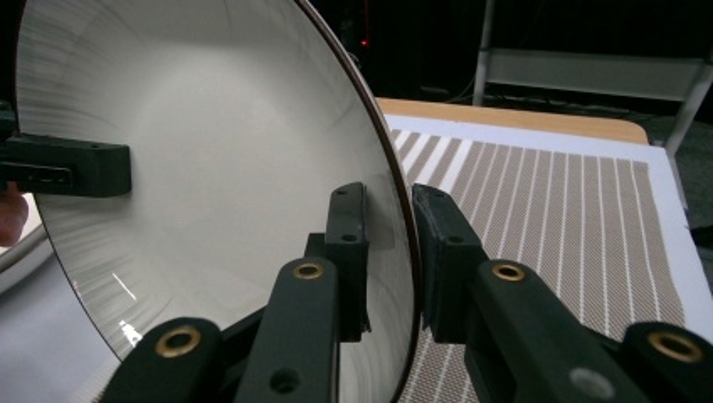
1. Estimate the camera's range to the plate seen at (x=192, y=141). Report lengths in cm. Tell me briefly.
It's 15.0 cm away.
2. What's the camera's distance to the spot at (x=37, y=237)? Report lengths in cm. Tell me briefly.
That's 26.5 cm.
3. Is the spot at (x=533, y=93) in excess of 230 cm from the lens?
No
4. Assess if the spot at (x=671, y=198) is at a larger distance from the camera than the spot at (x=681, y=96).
No
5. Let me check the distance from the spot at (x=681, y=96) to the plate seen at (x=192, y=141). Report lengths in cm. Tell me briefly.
That's roughly 168.2 cm.
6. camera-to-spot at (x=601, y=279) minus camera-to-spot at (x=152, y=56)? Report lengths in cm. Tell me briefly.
9.0 cm more distance.
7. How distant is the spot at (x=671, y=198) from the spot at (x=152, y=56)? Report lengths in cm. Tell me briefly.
I get 35.2 cm.
